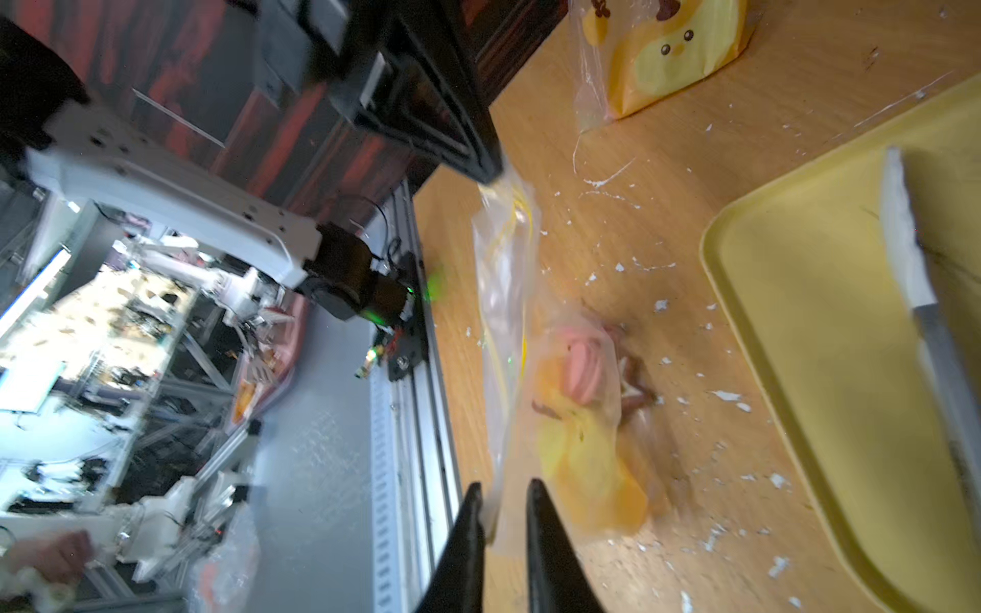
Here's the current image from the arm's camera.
Operator: the yellow chick pack less than 60 centimeters from the end effector fingertips
Write 1 for yes and 0 for no.
Robot: 1
Operator: the yellow tray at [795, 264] less than 50 centimeters from the end effector fingertips
Write 1 for yes and 0 for no.
Robot: 1
